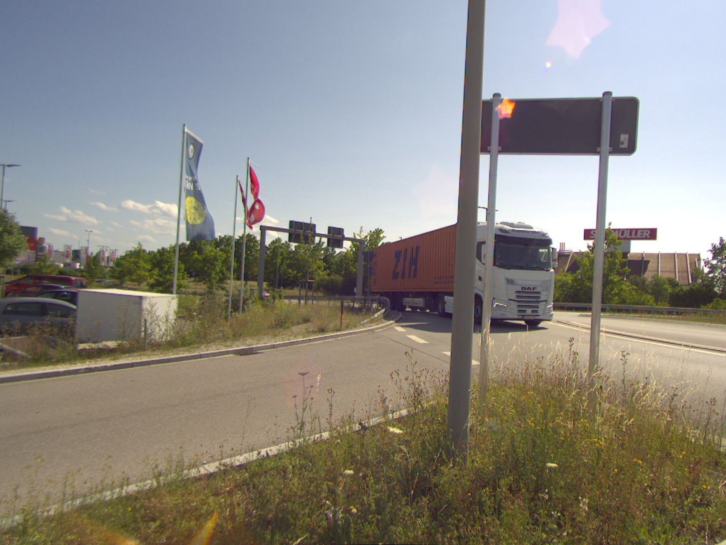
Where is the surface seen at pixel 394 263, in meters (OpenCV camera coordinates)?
(1.86, -0.51, 25.92)

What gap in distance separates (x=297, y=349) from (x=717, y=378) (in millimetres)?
7260

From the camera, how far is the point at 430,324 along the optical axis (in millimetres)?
14308

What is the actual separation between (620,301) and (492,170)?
176 feet

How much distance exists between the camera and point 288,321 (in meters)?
15.8

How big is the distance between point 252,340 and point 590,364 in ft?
21.8

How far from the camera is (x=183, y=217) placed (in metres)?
17.6

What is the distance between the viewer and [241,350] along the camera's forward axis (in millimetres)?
8932

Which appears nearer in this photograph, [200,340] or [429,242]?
[200,340]

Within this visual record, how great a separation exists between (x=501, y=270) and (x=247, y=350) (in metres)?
10.0

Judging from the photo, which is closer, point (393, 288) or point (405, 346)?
point (405, 346)

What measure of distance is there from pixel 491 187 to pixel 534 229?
1320cm

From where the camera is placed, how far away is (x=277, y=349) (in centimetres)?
908

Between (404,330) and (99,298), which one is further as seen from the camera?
(99,298)

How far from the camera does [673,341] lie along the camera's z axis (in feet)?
37.4

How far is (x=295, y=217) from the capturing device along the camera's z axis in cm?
4505

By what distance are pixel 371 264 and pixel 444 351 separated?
69.6ft

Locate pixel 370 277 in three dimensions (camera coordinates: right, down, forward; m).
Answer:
(0.56, 0.31, 30.06)

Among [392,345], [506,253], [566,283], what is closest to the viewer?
[392,345]

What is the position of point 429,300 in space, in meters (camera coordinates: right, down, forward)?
(3.43, 1.39, 22.73)

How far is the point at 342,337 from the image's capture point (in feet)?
36.5

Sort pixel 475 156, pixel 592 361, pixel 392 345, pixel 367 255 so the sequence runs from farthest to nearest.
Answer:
pixel 367 255 → pixel 392 345 → pixel 592 361 → pixel 475 156

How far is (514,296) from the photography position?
15872 mm
